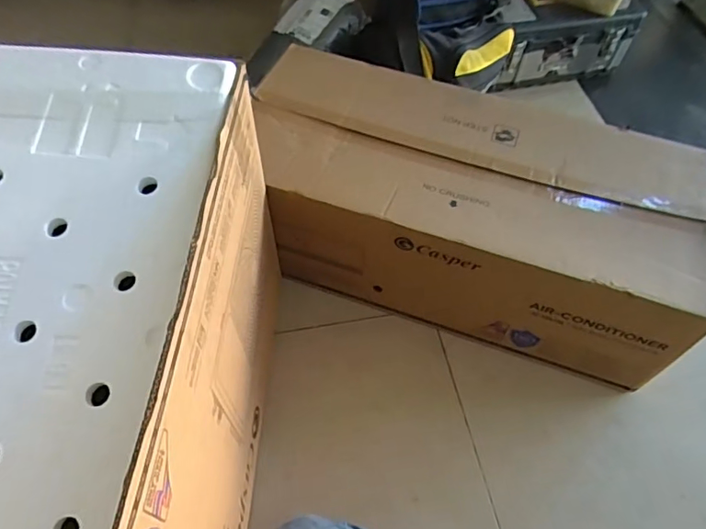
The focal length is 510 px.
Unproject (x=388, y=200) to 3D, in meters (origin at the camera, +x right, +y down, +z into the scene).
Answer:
(0.056, -0.100, 0.806)

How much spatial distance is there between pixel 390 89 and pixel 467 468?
68.1 cm

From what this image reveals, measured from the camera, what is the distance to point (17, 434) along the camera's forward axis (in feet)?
1.460

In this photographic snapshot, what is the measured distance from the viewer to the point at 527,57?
126.7cm

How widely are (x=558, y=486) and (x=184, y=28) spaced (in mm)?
1563

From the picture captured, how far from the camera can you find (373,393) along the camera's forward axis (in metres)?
0.927

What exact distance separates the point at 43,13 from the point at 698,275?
5.980 ft

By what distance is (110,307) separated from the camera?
0.490 m

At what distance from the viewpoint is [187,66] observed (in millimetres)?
604

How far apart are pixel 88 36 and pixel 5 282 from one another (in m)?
1.405

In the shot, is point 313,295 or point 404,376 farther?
point 313,295

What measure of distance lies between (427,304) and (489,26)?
64.7 centimetres

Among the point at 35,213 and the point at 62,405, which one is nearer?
the point at 62,405

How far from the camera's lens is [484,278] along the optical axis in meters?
0.801

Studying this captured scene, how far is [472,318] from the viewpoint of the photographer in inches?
35.33

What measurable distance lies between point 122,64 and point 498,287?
1.961 feet

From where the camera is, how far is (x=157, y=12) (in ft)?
5.190

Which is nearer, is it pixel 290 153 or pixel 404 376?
pixel 290 153

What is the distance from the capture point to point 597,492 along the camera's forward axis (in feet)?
2.701

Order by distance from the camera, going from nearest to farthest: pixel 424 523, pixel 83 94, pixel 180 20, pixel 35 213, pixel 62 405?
pixel 62 405 < pixel 35 213 < pixel 83 94 < pixel 424 523 < pixel 180 20

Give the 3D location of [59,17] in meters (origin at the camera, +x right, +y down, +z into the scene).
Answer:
(-0.876, -0.737, 1.587)

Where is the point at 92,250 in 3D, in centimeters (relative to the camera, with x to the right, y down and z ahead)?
(-25.4, -1.4, 51.4)

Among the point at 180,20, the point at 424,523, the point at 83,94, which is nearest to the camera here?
the point at 83,94
